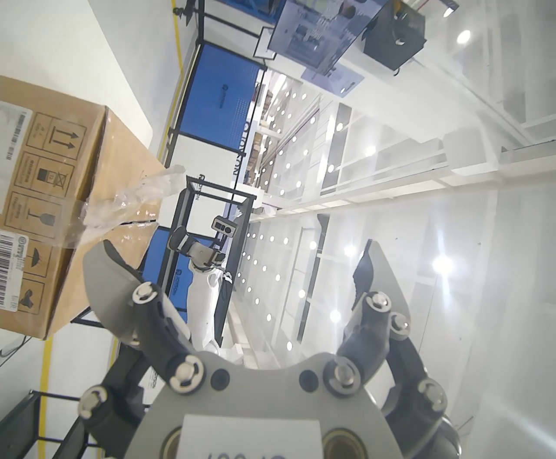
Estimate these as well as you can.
**What's the distance from my viewpoint to point (221, 50)?
(A) 17 ft (B) 10 ft (C) 27 ft**
(B)

**Which is the more distant of point (417, 111) and point (76, 318)?
(A) point (76, 318) (B) point (417, 111)**
(B)

**Estimate how far from the lens point (270, 290) is.
(A) 35 ft (B) 21 ft**
(B)

**Along the viewing direction, how far away is point (258, 317)?
(A) 21 ft (B) 13 ft (C) 7 ft (D) 36 ft**
(A)

**the camera and point (458, 210) less than 40 ft apart?
(A) Yes (B) No**
(A)

**I'd like to know the distance between point (221, 50) and point (69, 294).
(A) 10 ft (B) 7 ft (C) 14 ft**
(C)

**Q: distance between point (270, 290) and point (417, 111)?
(A) 33 ft (B) 58 ft (C) 18 ft**
(C)

